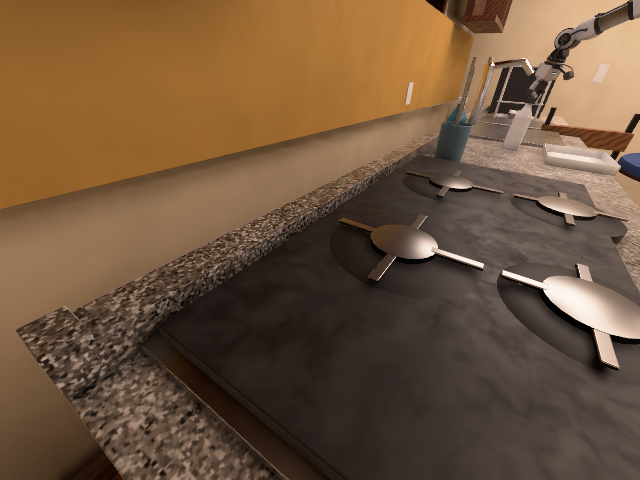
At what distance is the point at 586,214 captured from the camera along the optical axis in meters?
0.583

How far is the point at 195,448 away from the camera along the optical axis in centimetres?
23.7

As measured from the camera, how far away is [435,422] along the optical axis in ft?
0.770

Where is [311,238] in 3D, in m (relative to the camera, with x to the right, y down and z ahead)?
(-0.015, -0.003, 0.484)

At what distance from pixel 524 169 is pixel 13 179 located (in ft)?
4.670

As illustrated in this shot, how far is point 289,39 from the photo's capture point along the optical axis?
90.1 centimetres

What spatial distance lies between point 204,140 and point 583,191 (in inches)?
41.57

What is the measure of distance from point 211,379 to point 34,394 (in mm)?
811

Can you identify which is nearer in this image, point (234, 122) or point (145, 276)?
point (145, 276)

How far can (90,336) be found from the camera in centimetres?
26.4

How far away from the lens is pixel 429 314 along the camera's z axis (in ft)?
1.119

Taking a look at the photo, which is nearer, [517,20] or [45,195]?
[45,195]

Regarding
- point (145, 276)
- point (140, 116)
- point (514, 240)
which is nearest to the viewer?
point (145, 276)

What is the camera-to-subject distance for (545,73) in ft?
3.635

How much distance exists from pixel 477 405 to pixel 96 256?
34.98 inches

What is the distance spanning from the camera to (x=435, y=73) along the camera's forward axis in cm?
235.0

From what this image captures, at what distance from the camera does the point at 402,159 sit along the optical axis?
915 millimetres

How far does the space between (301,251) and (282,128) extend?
2.339 feet

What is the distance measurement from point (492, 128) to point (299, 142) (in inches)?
51.71

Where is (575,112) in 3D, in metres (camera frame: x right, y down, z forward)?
(2.837, -1.416, 3.052)

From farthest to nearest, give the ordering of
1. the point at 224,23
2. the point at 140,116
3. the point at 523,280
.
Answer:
the point at 224,23 > the point at 140,116 > the point at 523,280

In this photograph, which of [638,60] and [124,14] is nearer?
[124,14]

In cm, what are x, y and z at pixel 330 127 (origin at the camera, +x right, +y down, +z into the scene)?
(4.9, -52.0, 127.0)
